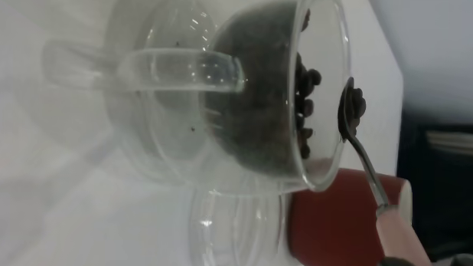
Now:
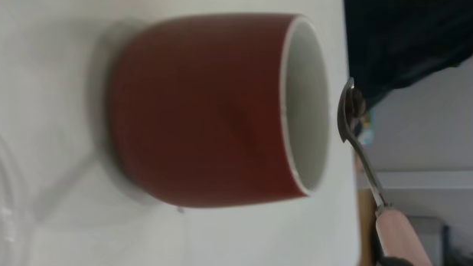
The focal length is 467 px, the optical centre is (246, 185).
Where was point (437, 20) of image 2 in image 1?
[462, 211]
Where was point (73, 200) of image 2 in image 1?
[263, 248]
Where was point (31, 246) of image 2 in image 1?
[247, 264]
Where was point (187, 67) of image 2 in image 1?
[342, 192]
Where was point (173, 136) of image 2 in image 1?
[326, 225]
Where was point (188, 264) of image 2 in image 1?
out of view
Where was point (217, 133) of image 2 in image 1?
[355, 227]
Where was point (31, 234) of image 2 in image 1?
[248, 258]
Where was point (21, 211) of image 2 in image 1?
[249, 243]
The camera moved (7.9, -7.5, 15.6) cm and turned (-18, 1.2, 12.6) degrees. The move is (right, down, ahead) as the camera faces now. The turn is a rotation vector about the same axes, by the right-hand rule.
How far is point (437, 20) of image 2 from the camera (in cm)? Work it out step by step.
In image 1: (462, 211)
Lens distortion: small
With the camera's turn undone = (462, 211) rotated by (18, -1.2, -12.6) degrees = (444, 13)
Shift in x = 444 - 437 = 7 px, too small to triangulate
Depth: about 97.0 cm
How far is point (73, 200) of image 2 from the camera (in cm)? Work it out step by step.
In image 1: (263, 248)
Lens distortion: small
With the camera's turn undone = (263, 248) rotated by (18, -1.2, -12.6) degrees = (250, 97)
Shift in x = 250 - 73 = 177 px
Pixels from centre = 250 - 246 = 4 px
Depth = (focal length * move right - pixels from centre * move ahead) / shift = (467 * 7.9 - 4 * 15.6) / 177 = (3689.3 - 62.4) / 177 = 3626.9 / 177 = 20.5 cm
